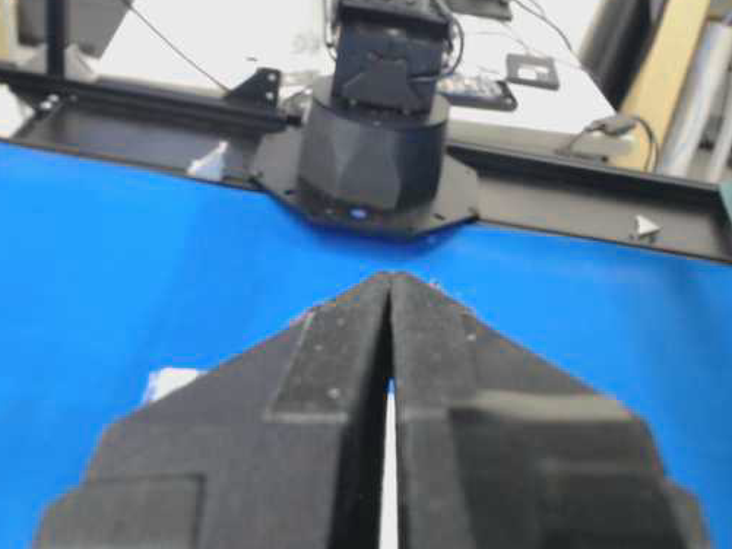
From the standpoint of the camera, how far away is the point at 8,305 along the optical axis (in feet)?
2.067

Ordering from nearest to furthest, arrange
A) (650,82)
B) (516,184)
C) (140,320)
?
(140,320)
(516,184)
(650,82)

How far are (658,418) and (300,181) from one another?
356mm

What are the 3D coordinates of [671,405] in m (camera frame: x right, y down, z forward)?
(0.206, 0.088, 0.635)

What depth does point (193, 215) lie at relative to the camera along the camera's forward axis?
0.767m

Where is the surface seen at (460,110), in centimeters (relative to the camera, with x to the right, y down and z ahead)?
(11.0, -19.0, 109.3)

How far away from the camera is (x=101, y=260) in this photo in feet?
2.269

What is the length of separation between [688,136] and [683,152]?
45mm

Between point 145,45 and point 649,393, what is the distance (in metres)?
0.721

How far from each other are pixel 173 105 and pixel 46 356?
0.418 metres

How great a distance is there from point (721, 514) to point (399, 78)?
38.8 cm

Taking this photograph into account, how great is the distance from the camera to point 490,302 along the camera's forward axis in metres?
0.717

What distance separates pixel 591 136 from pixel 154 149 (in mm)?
505

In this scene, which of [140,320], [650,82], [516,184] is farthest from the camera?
[650,82]

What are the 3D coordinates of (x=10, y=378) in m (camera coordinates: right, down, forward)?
(-0.210, 0.062, 0.570)

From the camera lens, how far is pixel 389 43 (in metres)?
0.709

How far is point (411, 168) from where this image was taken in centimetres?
76.9

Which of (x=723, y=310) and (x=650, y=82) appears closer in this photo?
(x=723, y=310)

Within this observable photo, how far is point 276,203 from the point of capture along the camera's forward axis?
0.802m

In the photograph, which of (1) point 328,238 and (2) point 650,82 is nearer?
(1) point 328,238

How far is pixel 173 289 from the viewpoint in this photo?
67.3 centimetres

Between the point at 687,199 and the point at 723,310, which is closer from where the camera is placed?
the point at 723,310

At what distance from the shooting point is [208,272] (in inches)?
27.47
